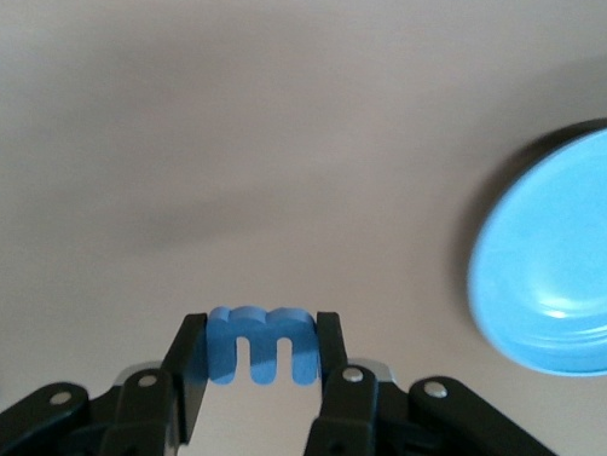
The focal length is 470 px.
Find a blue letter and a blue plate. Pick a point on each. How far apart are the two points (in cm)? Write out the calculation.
Blue letter: pixel (258, 344), depth: about 16.3 cm
Blue plate: pixel (579, 252), depth: about 33.0 cm
Offset across the image: about 21.7 cm
Depth offset = 33.0 - 16.3 = 16.7 cm
Straight-line distance = sqrt(offset across the image^2 + depth offset^2) = sqrt(21.7^2 + 16.7^2) = 27.4 cm
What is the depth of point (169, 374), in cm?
12.0
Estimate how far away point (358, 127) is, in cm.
29.4
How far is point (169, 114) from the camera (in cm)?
28.5
